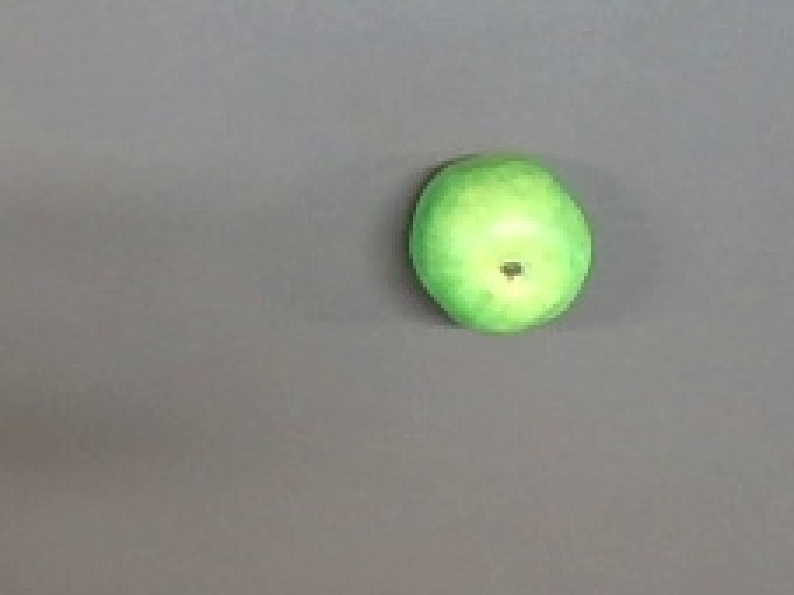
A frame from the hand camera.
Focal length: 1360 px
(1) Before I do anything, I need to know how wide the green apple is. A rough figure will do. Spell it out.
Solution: eight centimetres
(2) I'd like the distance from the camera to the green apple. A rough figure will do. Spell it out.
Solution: fifty-eight centimetres
